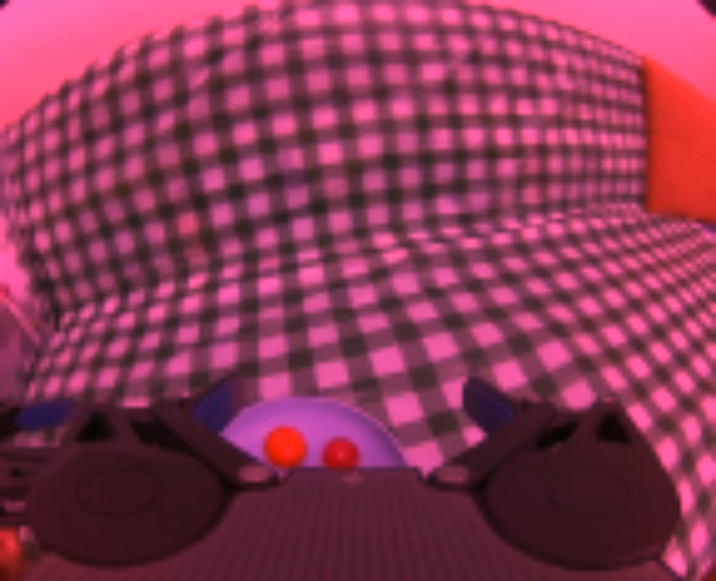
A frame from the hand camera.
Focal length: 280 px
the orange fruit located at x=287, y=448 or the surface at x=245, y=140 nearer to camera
the orange fruit located at x=287, y=448
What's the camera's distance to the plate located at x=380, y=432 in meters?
0.250 m
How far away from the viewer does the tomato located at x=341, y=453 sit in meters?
0.236 m
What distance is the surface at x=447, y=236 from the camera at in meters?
0.483 m
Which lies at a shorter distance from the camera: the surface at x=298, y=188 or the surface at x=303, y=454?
the surface at x=303, y=454
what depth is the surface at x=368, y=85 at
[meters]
0.364 m
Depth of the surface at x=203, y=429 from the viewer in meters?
0.076 m
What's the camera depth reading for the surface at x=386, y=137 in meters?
0.405 m
